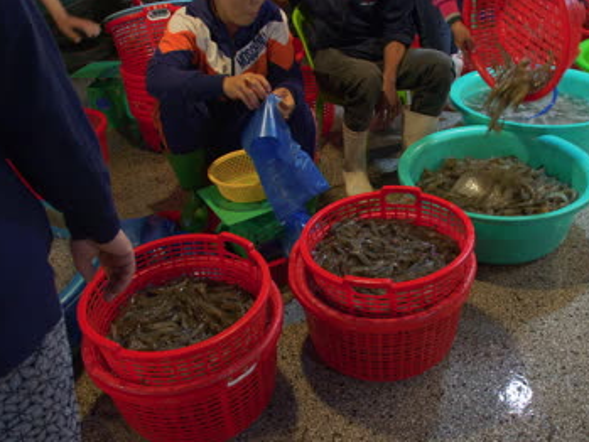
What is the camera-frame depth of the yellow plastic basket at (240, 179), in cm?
204.1
